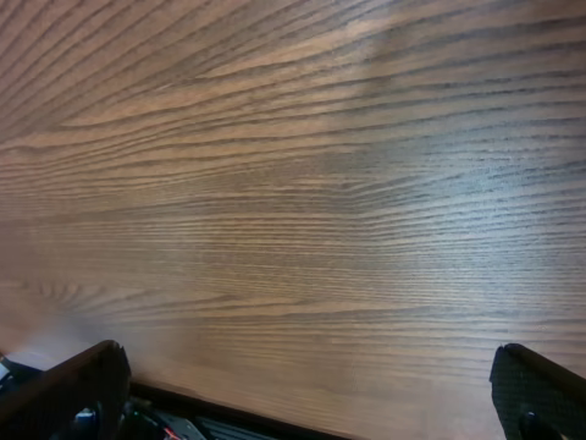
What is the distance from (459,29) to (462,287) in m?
0.13

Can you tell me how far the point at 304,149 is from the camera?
0.20 metres

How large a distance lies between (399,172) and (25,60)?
0.25 metres

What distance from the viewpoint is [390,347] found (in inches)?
10.89

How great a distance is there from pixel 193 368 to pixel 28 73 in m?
0.34

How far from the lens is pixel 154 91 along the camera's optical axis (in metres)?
0.23

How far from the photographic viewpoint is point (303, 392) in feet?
1.24

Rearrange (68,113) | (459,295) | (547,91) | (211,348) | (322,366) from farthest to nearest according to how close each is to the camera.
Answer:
(211,348), (322,366), (68,113), (459,295), (547,91)

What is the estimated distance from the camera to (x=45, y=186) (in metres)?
0.35

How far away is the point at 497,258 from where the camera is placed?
0.636 feet

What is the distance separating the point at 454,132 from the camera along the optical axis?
6.51 inches

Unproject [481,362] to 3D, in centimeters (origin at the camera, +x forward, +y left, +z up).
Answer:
(24.5, -12.0, -9.0)

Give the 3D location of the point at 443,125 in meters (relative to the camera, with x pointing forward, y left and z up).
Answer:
(0.166, -0.064, 0.040)

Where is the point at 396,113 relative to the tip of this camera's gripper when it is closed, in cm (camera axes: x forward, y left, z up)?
(7.7, -4.2, 8.1)

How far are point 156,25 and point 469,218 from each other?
0.592 ft

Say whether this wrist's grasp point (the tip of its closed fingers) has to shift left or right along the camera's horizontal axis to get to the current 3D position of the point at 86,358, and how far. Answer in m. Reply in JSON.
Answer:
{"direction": "left", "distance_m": 0.046}

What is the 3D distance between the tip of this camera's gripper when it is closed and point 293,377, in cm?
29.3

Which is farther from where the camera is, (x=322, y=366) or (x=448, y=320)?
(x=322, y=366)

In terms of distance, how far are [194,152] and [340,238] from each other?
4.00 inches

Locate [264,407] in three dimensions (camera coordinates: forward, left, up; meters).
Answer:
(0.441, 0.031, -0.208)

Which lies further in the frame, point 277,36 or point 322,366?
point 322,366

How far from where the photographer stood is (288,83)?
0.19 metres

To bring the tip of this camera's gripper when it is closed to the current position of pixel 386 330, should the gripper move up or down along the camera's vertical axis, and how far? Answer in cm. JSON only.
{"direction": "down", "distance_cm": 4.1}

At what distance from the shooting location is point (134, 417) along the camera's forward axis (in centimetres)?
54.8

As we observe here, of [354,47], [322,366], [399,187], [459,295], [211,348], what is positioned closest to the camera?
[354,47]

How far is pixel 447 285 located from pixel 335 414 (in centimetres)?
22.3

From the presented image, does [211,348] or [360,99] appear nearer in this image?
[360,99]
